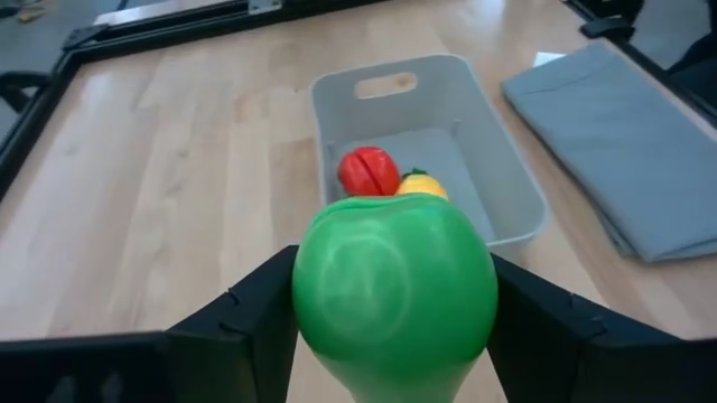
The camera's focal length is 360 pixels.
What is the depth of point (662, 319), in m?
0.244
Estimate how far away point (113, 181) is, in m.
0.391
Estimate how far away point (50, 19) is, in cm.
281.8
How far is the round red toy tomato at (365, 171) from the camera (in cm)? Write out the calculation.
Physical size: about 4.9 cm
Opposite edges: (338, 171), (398, 171)
Size in the image = 398 - 338 = 60 px
Depth = focal length * physical size / size in the image = 360 * 4.9 / 60 = 29.4 cm
